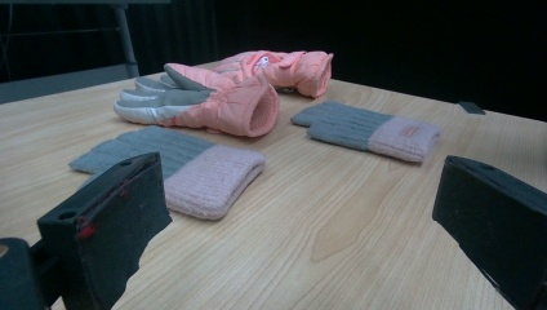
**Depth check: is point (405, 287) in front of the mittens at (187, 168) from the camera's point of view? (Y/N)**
Y

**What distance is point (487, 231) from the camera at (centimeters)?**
7.1

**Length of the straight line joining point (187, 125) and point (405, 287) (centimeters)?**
25.2

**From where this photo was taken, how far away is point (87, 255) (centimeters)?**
5.9

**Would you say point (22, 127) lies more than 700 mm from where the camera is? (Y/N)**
N

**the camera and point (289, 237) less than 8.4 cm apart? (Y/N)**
N

